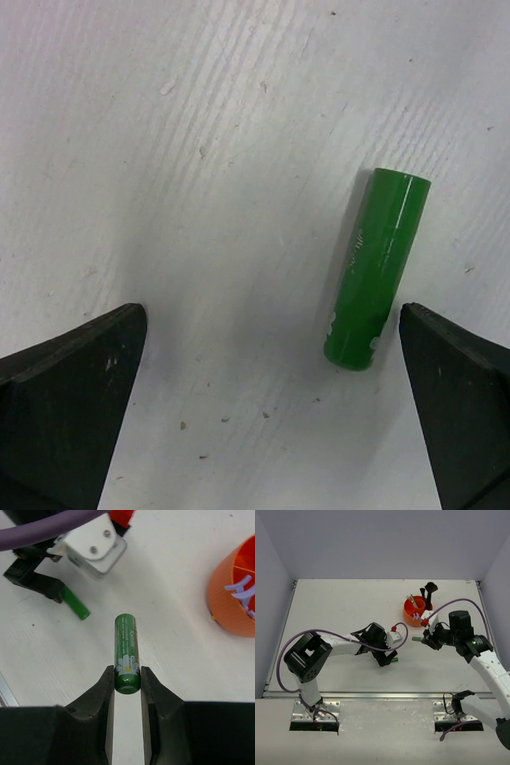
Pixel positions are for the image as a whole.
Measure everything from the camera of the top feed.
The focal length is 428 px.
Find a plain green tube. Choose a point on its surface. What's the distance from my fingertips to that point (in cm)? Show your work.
Where the fingertips would meet: pixel (270, 314), depth ≈ 14.9 cm
Plain green tube: pixel (375, 267), depth ≈ 13.5 cm
Ahead = object depth - fingertip depth = 13.5 - 14.9 = -1.4 cm
Right of the fingertips ≈ 3.4 cm
Down from the fingertips ≈ -1.6 cm
Straight-line distance = sqrt(ahead^2 + right^2 + down^2) = sqrt((-1.4)^2 + 3.4^2 + (-1.6)^2) = 4.0 cm
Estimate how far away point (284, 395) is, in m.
0.161
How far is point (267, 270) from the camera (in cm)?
15.1
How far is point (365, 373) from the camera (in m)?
0.162
